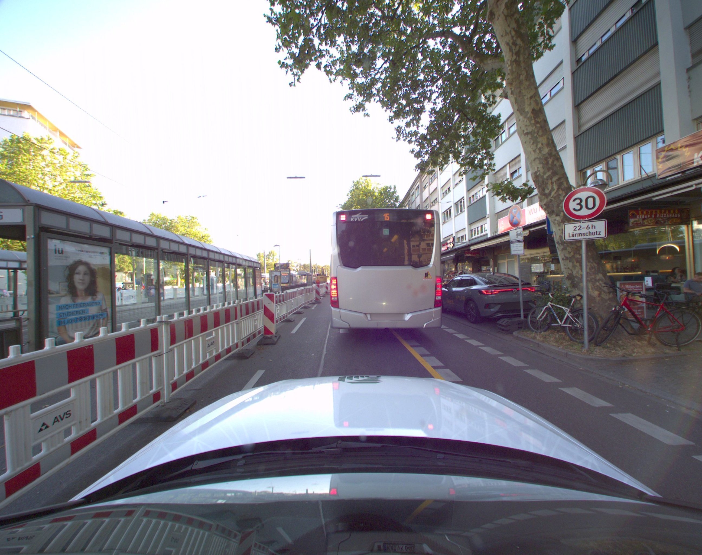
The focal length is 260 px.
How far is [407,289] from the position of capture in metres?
5.79

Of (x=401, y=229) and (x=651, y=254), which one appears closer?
(x=401, y=229)

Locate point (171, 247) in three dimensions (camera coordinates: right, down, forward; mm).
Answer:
(-5159, -795, 7333)

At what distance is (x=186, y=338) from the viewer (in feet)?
11.3

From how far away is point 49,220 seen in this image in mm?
4184

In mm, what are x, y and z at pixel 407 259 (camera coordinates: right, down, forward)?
(1141, -364, 5825)

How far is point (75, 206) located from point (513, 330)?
389 inches

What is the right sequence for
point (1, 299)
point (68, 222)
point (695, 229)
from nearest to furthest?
1. point (68, 222)
2. point (695, 229)
3. point (1, 299)

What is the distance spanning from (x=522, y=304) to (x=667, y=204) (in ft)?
18.0

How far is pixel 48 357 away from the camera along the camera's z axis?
4.13 m

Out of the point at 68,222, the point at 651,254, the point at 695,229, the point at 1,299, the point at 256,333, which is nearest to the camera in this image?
the point at 68,222

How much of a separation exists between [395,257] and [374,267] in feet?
1.67

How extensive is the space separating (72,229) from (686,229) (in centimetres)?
1533

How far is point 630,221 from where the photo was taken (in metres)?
7.88

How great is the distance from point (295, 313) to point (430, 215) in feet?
25.3

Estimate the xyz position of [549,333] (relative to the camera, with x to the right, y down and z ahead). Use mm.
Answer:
(4352, 1279, 5902)

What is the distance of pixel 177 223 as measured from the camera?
57.3m

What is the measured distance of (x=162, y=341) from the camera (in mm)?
2991

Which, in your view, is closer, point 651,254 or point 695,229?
point 695,229

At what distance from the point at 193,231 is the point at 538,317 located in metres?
65.0

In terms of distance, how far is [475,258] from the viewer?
2180 centimetres

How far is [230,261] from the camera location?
11680mm

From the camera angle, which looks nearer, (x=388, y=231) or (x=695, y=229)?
(x=388, y=231)
